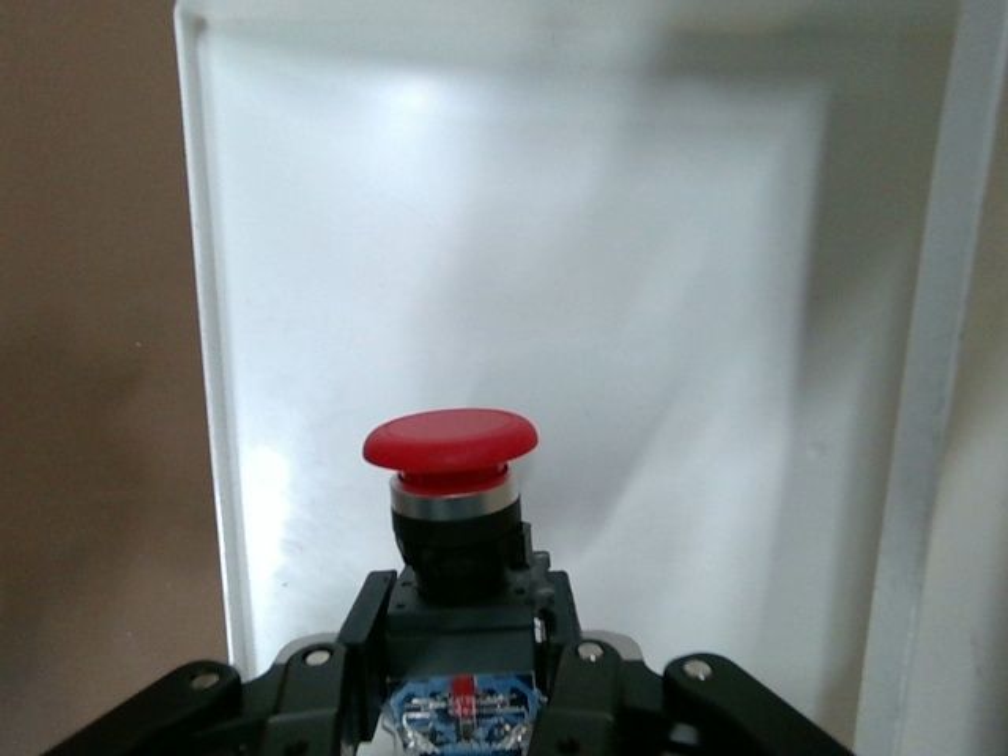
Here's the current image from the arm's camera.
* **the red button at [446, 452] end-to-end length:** 37 mm
